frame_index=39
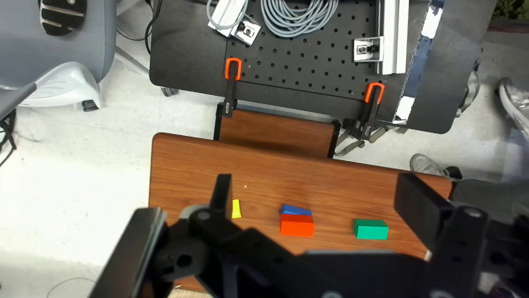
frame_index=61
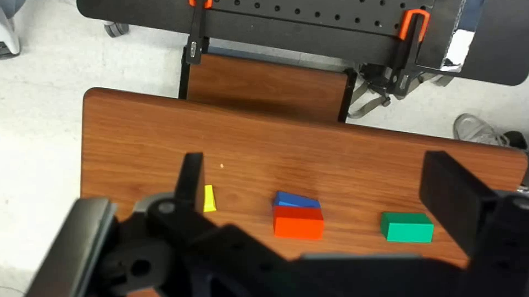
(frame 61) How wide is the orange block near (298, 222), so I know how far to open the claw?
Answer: 3.9 centimetres.
